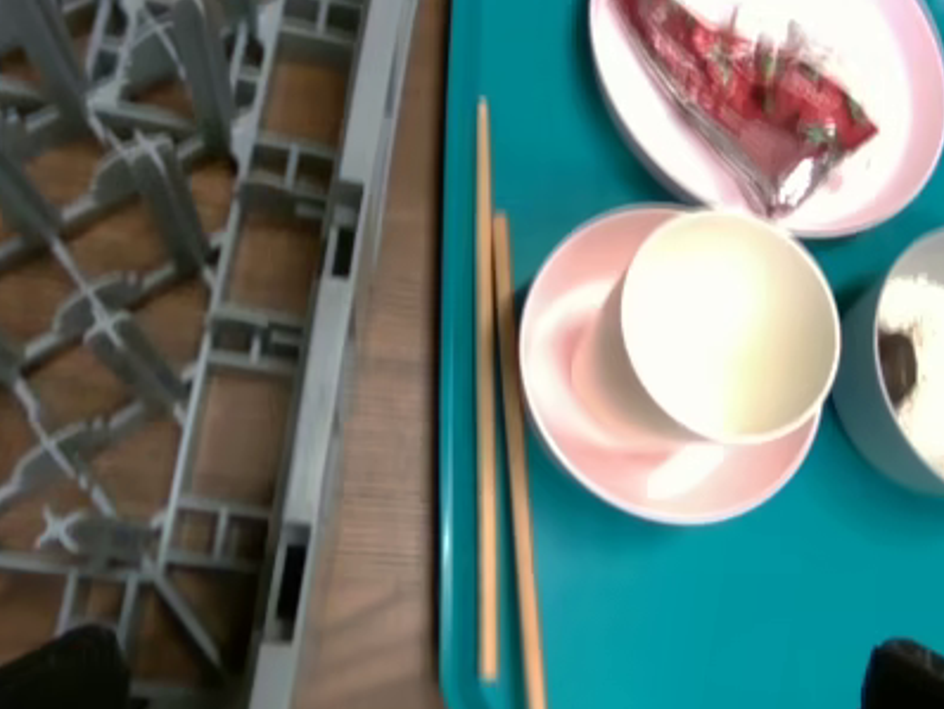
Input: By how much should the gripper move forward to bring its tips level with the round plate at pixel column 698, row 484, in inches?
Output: 7.0
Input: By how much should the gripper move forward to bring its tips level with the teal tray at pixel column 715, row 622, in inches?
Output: 6.8
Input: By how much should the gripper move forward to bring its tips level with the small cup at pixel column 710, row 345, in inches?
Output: 6.2
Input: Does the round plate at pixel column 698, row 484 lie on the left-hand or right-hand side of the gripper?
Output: right
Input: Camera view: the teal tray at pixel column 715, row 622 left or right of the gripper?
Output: right
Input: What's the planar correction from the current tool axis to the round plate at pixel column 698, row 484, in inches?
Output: right: 3.0, then down: 3.5
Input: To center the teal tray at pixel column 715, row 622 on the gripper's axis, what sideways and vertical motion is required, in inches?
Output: right: 3.5, then down: 5.9
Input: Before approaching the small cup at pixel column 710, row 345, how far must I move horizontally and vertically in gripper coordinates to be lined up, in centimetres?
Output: right: 6.8, then down: 2.2
